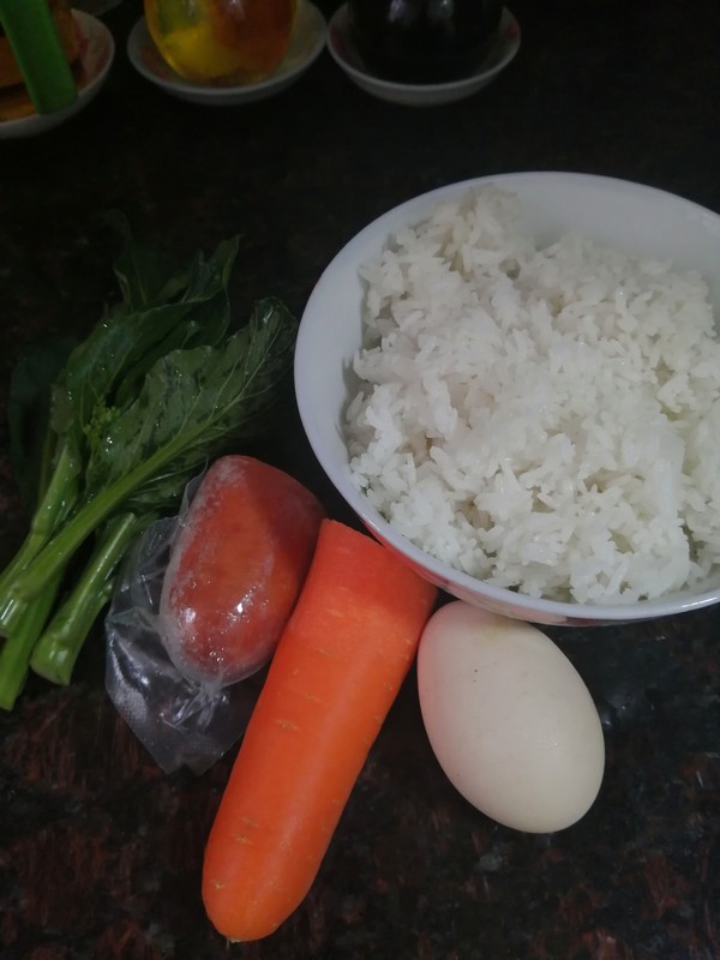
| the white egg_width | 4 cm |
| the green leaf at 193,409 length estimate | 7 cm |
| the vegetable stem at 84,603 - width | 1 cm |
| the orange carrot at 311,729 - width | 3 cm |
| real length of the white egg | 6 cm |
